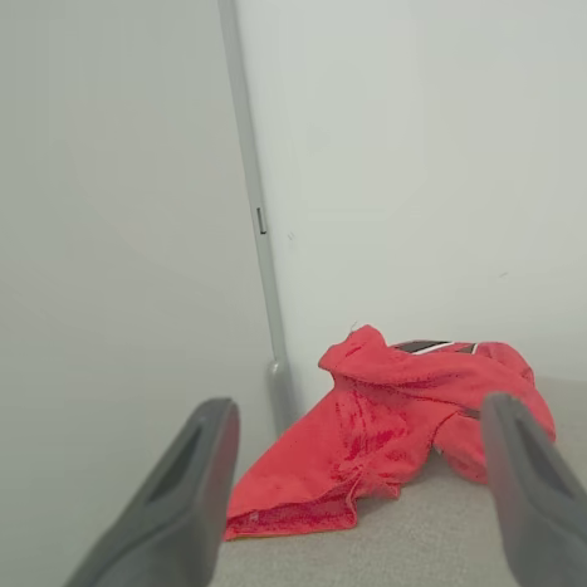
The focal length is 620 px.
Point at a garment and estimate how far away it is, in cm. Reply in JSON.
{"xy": [389, 430], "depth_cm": 42.8}
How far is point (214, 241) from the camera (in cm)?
75.6
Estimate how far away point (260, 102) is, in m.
0.77
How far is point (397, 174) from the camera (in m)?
0.73
